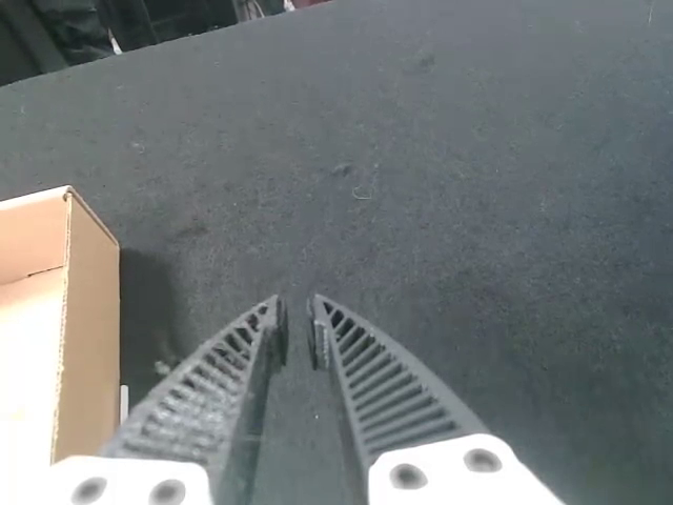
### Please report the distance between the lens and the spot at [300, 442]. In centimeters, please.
20.1 centimeters.

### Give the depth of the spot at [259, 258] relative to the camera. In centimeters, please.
25.4 centimeters.

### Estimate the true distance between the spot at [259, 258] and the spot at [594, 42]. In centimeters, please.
26.1 centimeters.

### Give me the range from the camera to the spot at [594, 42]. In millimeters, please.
314 millimeters.

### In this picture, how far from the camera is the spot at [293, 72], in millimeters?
340 millimeters.

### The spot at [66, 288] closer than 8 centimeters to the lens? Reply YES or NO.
NO.

